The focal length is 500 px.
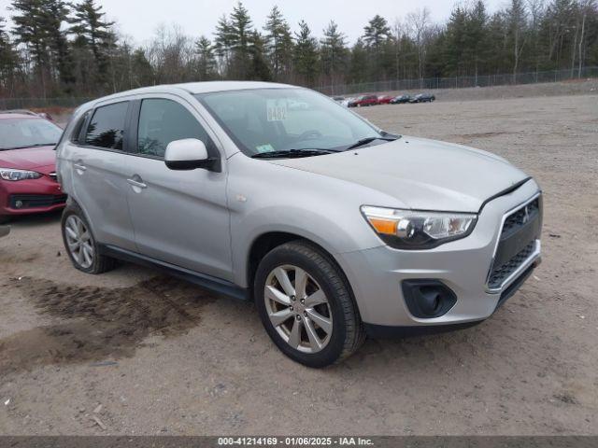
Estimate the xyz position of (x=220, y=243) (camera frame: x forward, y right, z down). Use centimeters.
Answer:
(355, -56, 14)

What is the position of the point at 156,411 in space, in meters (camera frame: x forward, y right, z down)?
(2.94, -0.83, 1.10)

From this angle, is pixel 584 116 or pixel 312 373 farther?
pixel 584 116

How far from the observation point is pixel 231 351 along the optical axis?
11.7 ft

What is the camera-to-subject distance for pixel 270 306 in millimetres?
3367

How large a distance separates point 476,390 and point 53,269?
4.56 metres

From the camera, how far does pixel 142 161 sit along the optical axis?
412 centimetres

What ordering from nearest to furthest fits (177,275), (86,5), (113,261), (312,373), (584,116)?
(312,373), (177,275), (113,261), (584,116), (86,5)

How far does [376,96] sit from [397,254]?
67648 mm

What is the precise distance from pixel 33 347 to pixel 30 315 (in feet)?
2.21

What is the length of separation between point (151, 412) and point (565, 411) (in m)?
2.33

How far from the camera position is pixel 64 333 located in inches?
154

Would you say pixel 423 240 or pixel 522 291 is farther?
pixel 522 291

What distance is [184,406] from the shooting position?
2971 millimetres

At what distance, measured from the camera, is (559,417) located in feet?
8.93

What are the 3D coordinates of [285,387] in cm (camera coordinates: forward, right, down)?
(311, -8, 101)

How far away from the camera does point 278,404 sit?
295cm

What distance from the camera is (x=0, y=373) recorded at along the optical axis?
340cm

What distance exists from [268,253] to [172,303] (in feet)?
5.01

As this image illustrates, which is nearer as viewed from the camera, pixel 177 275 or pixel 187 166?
pixel 187 166

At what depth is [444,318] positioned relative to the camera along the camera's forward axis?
2.81m

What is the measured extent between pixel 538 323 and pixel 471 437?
1445mm

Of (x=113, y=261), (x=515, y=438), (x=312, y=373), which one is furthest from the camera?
(x=113, y=261)
